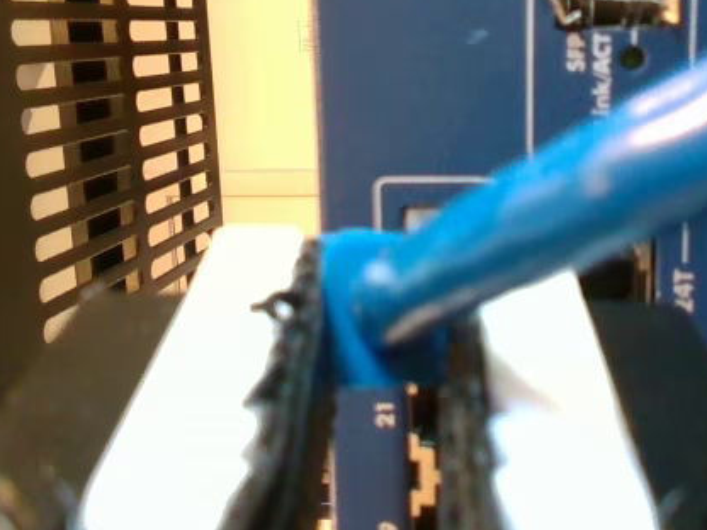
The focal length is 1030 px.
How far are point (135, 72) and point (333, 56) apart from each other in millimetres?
336

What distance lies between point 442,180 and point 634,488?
0.045 meters

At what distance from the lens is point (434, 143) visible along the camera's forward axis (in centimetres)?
10.5

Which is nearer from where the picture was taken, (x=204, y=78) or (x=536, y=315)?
(x=536, y=315)

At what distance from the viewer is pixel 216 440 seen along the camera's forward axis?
0.248ft

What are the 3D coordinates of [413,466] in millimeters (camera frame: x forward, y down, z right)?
(114, 22, 7)

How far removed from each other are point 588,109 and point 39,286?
28.1 cm

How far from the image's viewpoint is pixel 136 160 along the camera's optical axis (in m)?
0.422

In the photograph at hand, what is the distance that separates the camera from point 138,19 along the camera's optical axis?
42.1cm

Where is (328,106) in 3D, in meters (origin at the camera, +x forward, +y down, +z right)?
(0.106, -0.016, -0.003)

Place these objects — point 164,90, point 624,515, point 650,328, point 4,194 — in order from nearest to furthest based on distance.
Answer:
1. point 624,515
2. point 650,328
3. point 4,194
4. point 164,90

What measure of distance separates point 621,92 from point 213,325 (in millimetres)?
45

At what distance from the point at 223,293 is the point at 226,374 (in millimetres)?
15

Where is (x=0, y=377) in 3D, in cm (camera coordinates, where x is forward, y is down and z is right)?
(33.0, 3.5, -10.9)

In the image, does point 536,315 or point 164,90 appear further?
point 164,90

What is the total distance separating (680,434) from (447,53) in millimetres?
46

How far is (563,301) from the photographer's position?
0.307ft

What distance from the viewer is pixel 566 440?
0.074m

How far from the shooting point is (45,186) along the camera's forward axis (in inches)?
13.91

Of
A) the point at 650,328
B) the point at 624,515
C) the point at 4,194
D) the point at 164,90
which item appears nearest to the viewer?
the point at 624,515

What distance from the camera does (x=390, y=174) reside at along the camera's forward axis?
10.7cm

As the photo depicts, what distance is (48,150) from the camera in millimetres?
354
